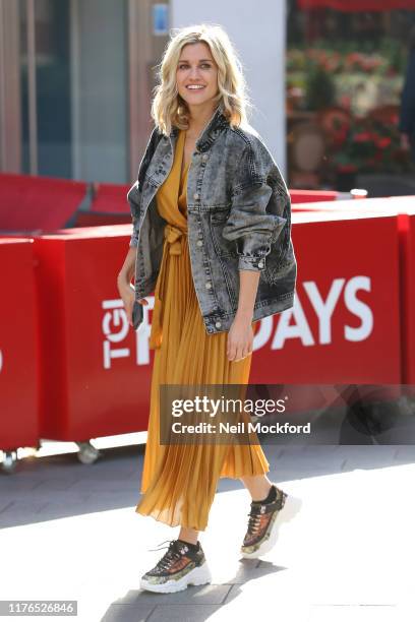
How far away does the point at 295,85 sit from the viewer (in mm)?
26429

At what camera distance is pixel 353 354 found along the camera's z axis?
11.9 m

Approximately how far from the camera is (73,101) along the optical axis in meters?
23.8

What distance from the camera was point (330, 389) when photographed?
1190 cm

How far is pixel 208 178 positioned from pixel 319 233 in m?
4.03

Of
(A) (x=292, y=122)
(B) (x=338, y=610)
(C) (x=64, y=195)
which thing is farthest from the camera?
(A) (x=292, y=122)

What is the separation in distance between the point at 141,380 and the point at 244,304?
3.45 m

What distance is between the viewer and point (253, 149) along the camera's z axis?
764 cm

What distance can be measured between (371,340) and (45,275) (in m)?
2.03

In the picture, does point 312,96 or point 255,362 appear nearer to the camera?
point 255,362

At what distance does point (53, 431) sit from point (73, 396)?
0.25 meters

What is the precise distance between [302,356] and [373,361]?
513 millimetres

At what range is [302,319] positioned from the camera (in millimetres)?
11585

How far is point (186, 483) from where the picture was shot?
25.9 ft

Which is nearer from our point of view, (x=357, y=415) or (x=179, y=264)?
(x=179, y=264)

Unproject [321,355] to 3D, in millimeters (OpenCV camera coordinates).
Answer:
(586, 227, 11743)

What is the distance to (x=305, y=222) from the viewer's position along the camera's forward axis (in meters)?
11.5

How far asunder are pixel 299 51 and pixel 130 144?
309 centimetres

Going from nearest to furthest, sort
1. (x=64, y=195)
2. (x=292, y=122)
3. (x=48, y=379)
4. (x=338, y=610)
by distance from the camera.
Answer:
(x=338, y=610)
(x=48, y=379)
(x=64, y=195)
(x=292, y=122)

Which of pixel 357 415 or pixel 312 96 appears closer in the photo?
pixel 357 415

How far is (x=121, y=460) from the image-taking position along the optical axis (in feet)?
36.4

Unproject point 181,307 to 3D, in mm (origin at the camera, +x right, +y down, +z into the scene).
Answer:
(-90, -12, 7958)

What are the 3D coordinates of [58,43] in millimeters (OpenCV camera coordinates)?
(-1531, -2753, 23538)
